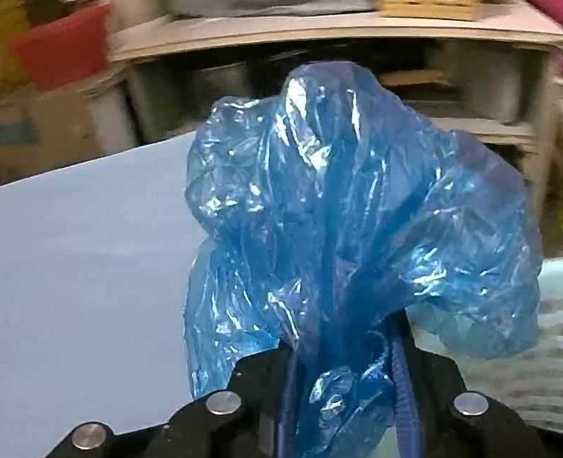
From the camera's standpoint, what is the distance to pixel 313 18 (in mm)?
665

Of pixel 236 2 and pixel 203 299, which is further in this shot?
pixel 236 2

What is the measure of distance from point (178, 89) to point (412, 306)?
0.854 meters

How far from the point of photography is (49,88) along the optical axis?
75.7cm

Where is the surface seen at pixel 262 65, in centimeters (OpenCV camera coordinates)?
(-4.1, -31.6, 81.9)

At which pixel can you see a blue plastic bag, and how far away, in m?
[354,223], 0.111 m

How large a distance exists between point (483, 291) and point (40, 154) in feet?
2.842

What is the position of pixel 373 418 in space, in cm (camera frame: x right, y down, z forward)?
(2.4, 5.2, 11.1)

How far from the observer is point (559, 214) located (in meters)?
0.911

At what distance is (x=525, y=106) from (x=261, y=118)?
683mm

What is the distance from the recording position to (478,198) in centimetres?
11.2

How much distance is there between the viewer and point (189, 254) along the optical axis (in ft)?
1.065

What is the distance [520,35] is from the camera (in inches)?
20.49

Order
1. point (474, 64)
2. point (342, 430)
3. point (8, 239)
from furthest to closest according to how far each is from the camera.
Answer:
point (474, 64), point (8, 239), point (342, 430)

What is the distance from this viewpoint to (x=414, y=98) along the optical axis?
31.03 inches

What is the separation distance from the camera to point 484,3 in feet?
2.222

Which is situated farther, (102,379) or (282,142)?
(102,379)

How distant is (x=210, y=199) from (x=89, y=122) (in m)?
0.661
